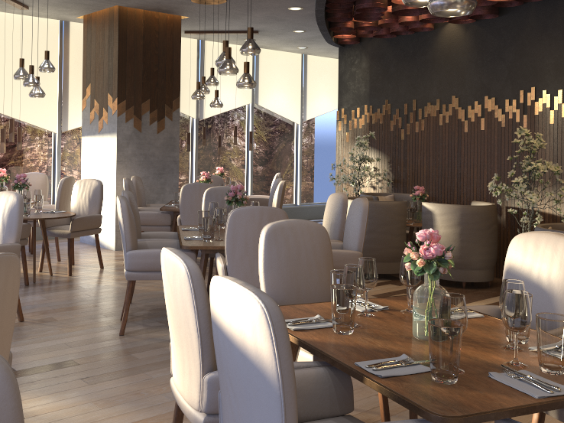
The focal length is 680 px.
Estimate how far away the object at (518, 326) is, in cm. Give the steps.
Edge pixels: (517, 289), (517, 368)
True span ~ 26.2 cm
Span in the image = 368 - 289 = 79 px
Distance from the camera = focal length * true span / span in the image = 680 * 26.2 / 79 = 225.5 cm
